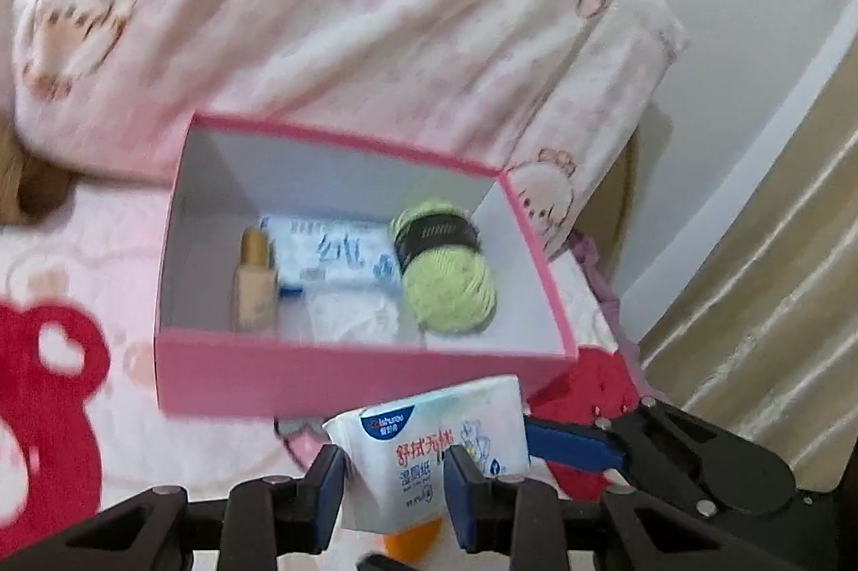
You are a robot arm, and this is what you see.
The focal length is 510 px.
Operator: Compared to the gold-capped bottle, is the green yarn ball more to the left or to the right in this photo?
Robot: Right.
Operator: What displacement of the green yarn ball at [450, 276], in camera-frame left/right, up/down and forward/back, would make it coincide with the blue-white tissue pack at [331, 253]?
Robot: 98mm to the left / 23mm up / 26mm forward.
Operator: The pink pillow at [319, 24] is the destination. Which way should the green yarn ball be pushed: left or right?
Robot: Left.
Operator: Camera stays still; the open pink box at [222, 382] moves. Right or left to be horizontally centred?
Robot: Right.
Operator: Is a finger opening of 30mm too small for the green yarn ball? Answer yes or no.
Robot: Yes.
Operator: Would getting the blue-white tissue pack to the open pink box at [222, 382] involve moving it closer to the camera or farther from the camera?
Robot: Closer.
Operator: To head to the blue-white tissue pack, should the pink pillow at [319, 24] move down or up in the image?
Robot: Down.
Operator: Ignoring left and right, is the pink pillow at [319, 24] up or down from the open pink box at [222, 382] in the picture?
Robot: Up.
